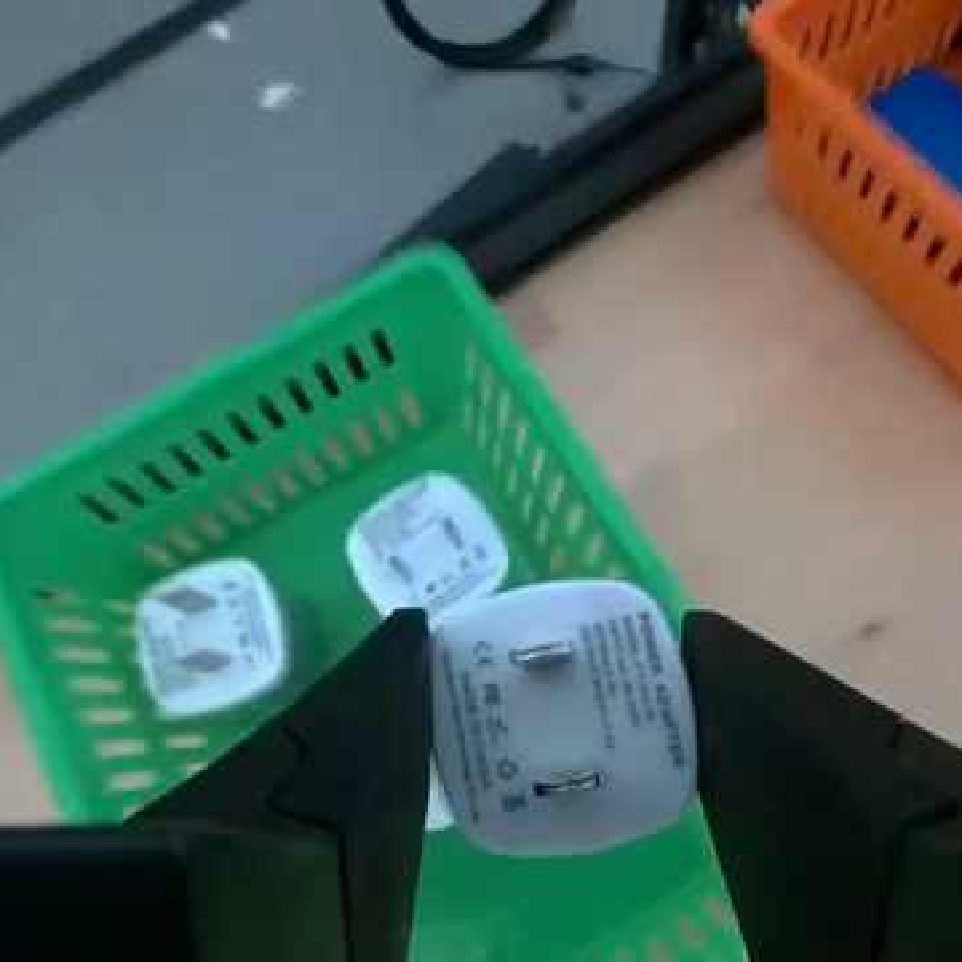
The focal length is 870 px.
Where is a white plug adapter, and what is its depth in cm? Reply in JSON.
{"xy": [551, 720], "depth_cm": 9.3}
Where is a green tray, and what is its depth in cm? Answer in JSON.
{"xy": [252, 509], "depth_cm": 20.5}
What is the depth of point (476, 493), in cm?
21.2
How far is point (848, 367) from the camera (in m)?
0.215
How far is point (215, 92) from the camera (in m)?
1.355
